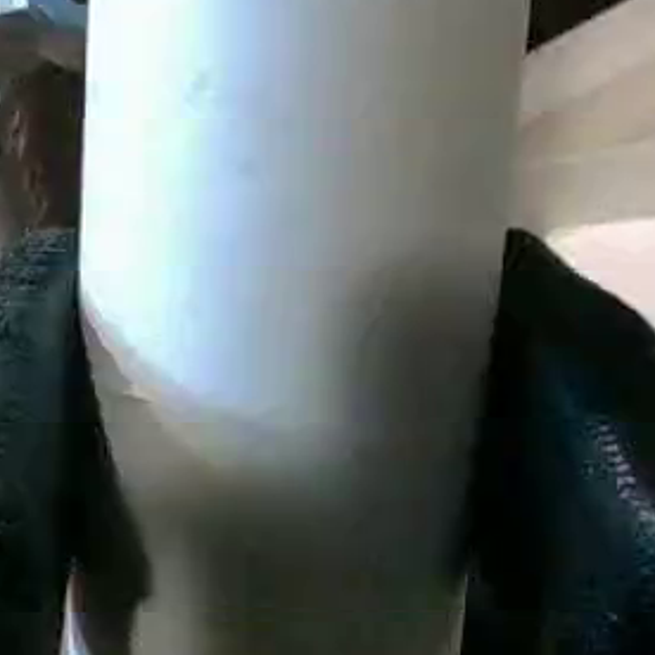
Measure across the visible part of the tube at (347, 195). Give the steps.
Actual size ≈ 3.8 cm
Endpoints: (86, 184), (508, 202)
Size in the image = √((508 - 86)² + (202 - 184)²) = 422 px
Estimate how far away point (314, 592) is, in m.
0.082
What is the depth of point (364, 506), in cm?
8.1
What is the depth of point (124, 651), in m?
0.088
